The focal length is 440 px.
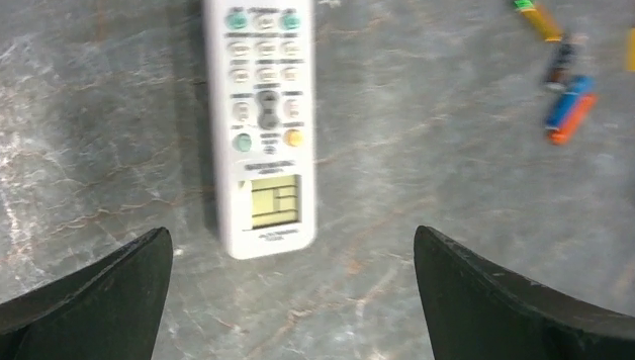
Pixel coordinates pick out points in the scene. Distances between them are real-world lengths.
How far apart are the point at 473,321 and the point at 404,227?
0.601 ft

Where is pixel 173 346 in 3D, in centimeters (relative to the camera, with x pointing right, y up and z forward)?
(-7.7, -8.9, 22.9)

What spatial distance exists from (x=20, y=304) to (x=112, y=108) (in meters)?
0.129

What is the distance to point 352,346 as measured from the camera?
284mm

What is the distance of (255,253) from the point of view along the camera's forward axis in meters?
0.216

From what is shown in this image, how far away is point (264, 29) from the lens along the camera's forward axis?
19.5cm

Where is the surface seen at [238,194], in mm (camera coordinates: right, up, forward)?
(-38, -7, 205)

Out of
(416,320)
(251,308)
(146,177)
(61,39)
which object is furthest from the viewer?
(416,320)

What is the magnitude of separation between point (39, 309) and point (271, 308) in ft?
0.593

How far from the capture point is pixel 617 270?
1.315 feet

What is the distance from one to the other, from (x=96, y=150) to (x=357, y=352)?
0.202 metres

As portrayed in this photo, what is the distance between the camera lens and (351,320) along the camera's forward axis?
27.8 cm

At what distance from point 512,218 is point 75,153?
0.942ft

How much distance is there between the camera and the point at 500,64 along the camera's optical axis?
0.289 meters

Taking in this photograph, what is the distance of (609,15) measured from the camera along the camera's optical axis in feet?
1.070

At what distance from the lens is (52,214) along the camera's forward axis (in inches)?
7.50

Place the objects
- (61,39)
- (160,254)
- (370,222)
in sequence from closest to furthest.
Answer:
(160,254) < (61,39) < (370,222)

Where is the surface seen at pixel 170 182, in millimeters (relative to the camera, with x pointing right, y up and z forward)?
(-72, -1, 211)

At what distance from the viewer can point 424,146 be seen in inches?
10.85

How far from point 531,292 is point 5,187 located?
20.0cm

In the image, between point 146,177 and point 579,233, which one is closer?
point 146,177

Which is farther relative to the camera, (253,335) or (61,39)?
(253,335)

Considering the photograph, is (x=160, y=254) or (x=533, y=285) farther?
(x=160, y=254)
